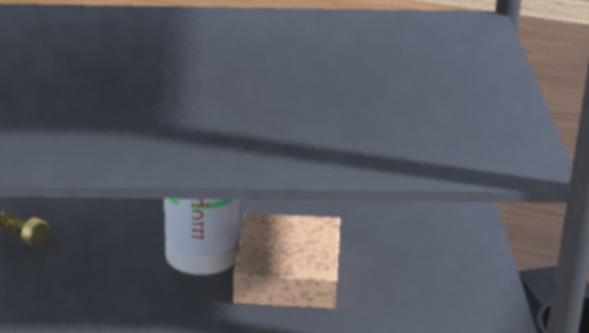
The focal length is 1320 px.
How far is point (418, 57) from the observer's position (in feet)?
2.87

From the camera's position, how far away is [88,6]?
3.080 ft

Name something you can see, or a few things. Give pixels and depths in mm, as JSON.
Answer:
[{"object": "box", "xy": [287, 260], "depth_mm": 856}, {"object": "bolt", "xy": [27, 229], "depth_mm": 895}]

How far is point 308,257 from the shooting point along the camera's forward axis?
2.821 ft

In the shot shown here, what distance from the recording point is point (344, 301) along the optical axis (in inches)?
33.75

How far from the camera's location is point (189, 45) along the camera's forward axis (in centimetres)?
88.3

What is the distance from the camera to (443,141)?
30.29 inches

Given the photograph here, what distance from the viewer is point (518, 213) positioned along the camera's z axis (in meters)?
1.24
